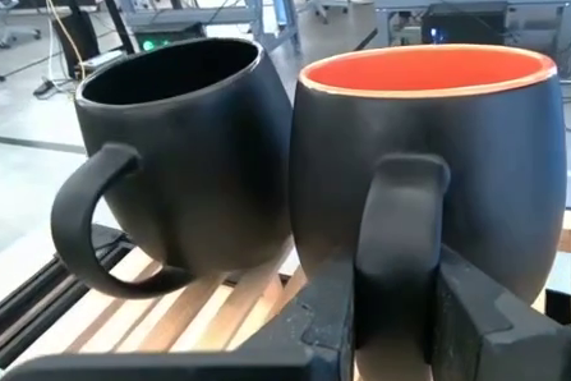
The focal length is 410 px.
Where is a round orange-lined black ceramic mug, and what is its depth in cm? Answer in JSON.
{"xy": [427, 120], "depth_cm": 10.4}
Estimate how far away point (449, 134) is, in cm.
10.6
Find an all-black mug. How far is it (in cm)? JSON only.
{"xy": [185, 111], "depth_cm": 16.3}
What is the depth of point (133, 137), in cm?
16.1
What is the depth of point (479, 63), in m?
0.16
